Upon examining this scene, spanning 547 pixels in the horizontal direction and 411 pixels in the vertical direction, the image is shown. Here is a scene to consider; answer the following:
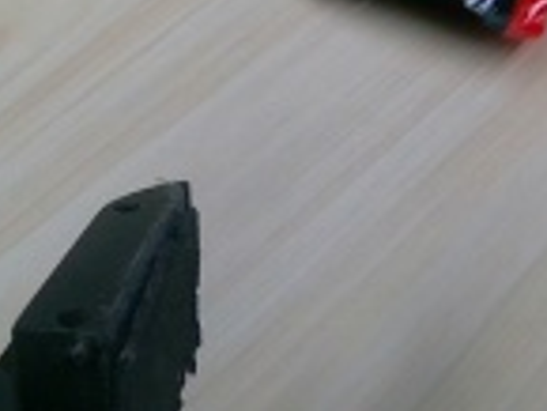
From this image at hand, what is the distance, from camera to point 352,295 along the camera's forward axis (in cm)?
17.1

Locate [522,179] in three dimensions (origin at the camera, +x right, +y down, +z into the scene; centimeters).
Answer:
(5.8, -0.6, 18.5)

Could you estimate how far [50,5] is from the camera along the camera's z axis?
0.208 metres

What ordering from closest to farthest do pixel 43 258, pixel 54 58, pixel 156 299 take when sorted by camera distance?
1. pixel 156 299
2. pixel 43 258
3. pixel 54 58

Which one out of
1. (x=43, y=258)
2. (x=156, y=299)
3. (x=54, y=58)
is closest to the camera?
(x=156, y=299)

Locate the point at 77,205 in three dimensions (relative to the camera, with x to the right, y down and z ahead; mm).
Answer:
(-42, 0, 180)

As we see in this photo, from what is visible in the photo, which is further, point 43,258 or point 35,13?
point 35,13

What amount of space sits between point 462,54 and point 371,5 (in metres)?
0.027

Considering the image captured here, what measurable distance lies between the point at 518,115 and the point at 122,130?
0.094 m

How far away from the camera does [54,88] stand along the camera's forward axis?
0.195 meters

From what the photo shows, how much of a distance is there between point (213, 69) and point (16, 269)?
0.065 meters

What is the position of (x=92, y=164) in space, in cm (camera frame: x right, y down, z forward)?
(-4.0, -0.9, 18.5)

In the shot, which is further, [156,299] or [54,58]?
[54,58]

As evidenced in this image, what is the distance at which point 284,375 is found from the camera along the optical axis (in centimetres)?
16.2

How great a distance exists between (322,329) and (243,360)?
17 mm

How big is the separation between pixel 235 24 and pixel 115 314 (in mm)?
144

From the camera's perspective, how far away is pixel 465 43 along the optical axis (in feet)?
0.674

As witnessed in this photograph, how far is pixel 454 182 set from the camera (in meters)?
0.185

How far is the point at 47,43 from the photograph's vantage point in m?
0.202

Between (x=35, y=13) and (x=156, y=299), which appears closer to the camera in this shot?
(x=156, y=299)

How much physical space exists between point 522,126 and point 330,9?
0.057 metres

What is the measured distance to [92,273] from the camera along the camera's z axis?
0.266ft

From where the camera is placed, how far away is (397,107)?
0.638ft
